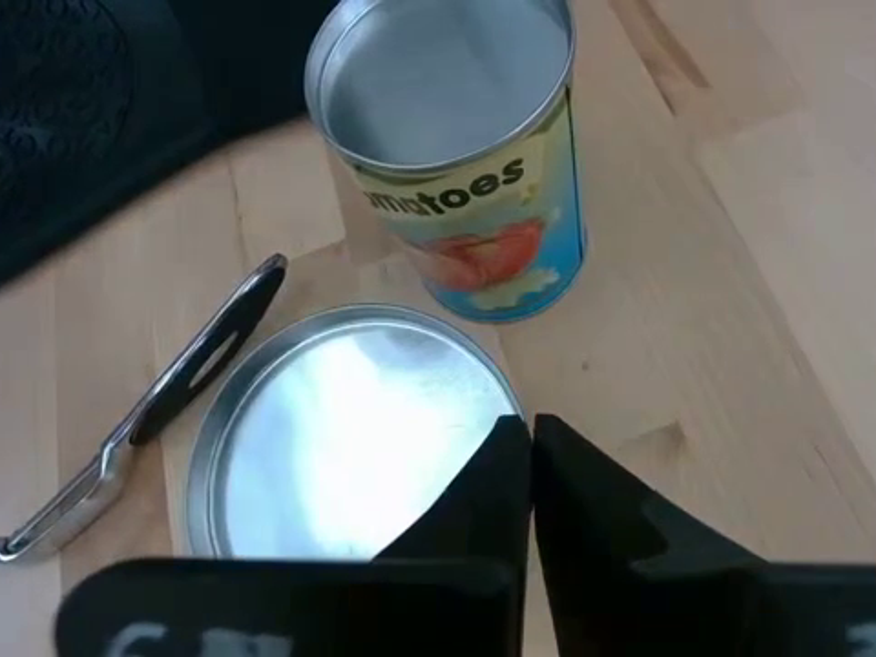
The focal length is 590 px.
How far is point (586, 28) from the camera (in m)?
0.259
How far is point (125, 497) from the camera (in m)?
0.229
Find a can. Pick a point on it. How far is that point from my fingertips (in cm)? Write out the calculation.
Where the fingertips would meet: at (525, 438), depth ≈ 11.0 cm
Can: at (435, 75), depth ≈ 14.3 cm
Ahead = object depth - fingertip depth = 14.3 - 11.0 = 3.3 cm
Right of the fingertips ≈ -1.9 cm
Down from the fingertips ≈ -8.2 cm
Straight-line distance = sqrt(ahead^2 + right^2 + down^2) = sqrt(3.3^2 + (-1.9)^2 + (-8.2)^2) = 9.0 cm
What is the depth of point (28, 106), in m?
0.288
